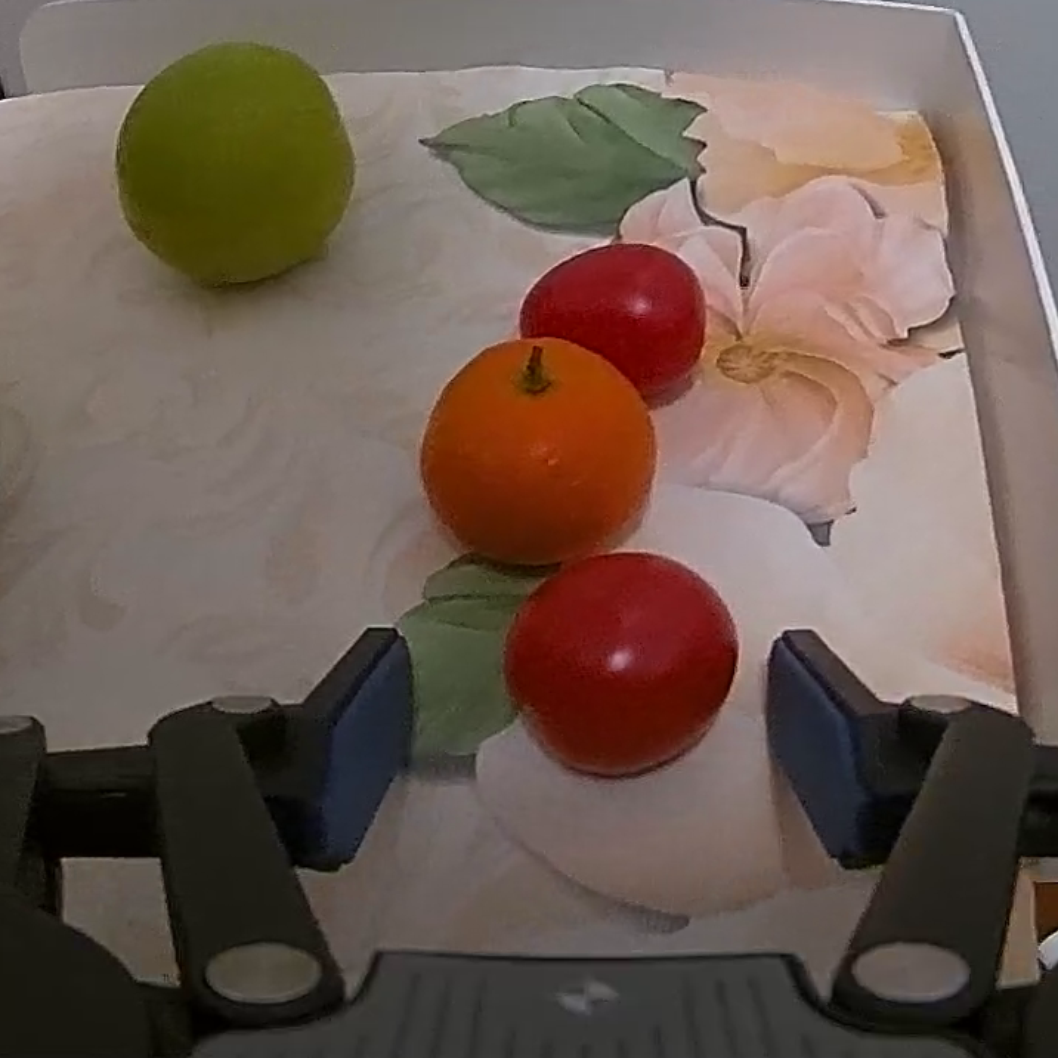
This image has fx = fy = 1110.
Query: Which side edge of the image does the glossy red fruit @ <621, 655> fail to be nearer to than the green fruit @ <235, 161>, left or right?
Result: left
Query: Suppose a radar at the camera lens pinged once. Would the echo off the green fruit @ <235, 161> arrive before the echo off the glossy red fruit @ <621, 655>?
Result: no
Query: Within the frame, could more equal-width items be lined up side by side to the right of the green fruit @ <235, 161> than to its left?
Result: yes
